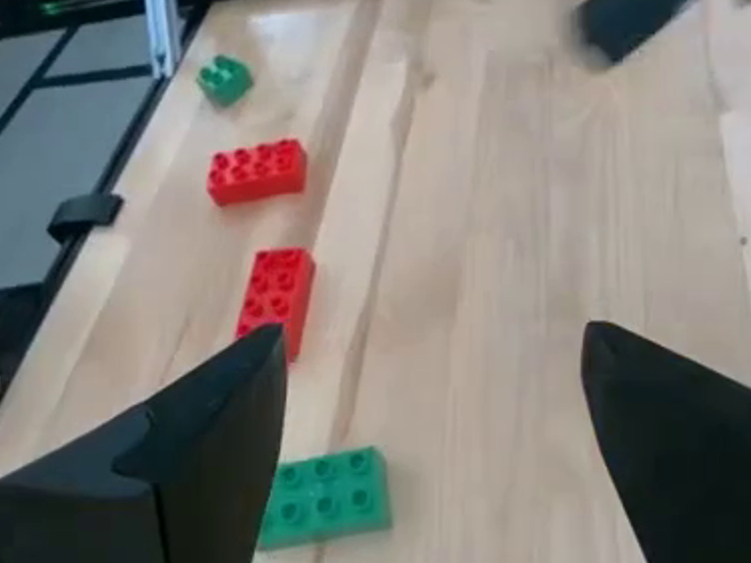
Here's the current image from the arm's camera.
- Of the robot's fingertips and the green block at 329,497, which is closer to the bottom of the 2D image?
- The green block at 329,497 is nearer the bottom of the 2D image than the robot's fingertips.
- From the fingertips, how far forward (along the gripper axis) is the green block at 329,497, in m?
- 0.126 m ahead.
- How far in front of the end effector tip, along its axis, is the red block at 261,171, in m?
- Approx. 0.315 m.
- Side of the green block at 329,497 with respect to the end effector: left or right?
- Should be left.
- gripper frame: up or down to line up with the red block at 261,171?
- Move the gripper down.
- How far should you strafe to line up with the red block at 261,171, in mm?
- Just about 80 mm to the left.
